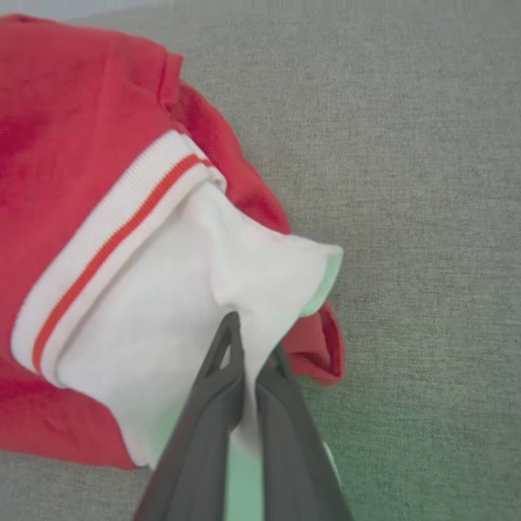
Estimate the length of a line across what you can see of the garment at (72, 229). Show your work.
Actual span ≈ 13.7 cm
Opposite edges: (33, 453), (108, 31)
Apparent span = sqrt((108 - 33)^2 + (453 - 31)^2) = 429 px
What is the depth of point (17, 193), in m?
0.10
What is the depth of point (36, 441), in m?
0.12
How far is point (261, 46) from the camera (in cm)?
21.6
